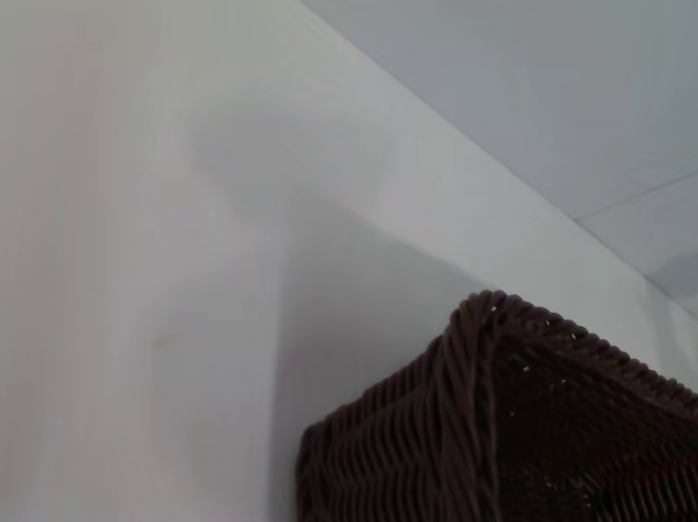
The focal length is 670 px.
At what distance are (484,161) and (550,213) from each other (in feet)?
0.284

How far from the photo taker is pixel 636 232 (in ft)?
1.882

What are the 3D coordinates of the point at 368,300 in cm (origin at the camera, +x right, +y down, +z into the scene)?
(1.0, 2.0, 34.7)

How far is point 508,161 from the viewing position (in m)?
0.514

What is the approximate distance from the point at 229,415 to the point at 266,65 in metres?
0.194

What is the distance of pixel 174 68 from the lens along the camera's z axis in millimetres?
317

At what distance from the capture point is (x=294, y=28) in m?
0.395

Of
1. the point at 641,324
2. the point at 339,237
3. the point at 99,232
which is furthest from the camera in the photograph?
the point at 641,324

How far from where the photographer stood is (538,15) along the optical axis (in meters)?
0.408

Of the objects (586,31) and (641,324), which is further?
(641,324)

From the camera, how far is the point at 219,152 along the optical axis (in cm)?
31.6

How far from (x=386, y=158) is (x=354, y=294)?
4.21 inches

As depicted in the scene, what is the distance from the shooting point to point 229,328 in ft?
0.922

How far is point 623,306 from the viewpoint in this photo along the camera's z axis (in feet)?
1.884

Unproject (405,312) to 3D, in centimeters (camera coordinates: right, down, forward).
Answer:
(3.0, 2.8, 36.3)

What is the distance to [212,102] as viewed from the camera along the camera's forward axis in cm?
32.5

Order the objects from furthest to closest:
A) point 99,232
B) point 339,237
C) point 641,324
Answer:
point 641,324
point 339,237
point 99,232

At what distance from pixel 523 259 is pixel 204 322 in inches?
10.93

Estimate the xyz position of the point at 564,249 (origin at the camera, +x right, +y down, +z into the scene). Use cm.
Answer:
(16.9, -0.9, 53.4)

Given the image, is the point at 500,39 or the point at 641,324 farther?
the point at 641,324

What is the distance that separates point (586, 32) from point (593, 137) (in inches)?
3.65

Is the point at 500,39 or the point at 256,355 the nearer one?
the point at 256,355

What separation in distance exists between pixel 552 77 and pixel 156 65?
26.2 cm
